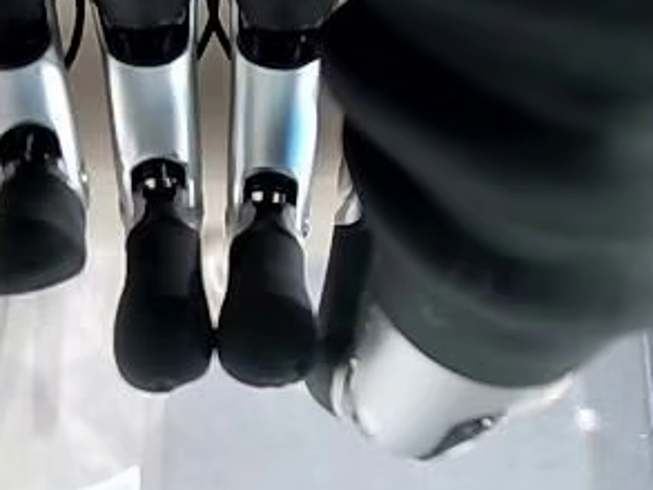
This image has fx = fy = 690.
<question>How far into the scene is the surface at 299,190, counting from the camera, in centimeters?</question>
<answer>14.1 centimeters.</answer>
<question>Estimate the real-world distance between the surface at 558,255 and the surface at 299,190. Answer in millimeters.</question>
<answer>79 millimeters.</answer>
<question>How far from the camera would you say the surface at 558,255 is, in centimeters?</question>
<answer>6.7 centimeters.</answer>
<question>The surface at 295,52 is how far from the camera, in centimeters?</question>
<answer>12.0 centimeters.</answer>
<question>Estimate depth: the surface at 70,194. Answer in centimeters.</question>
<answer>12.1 centimeters.</answer>
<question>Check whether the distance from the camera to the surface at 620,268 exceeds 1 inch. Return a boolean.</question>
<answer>True</answer>
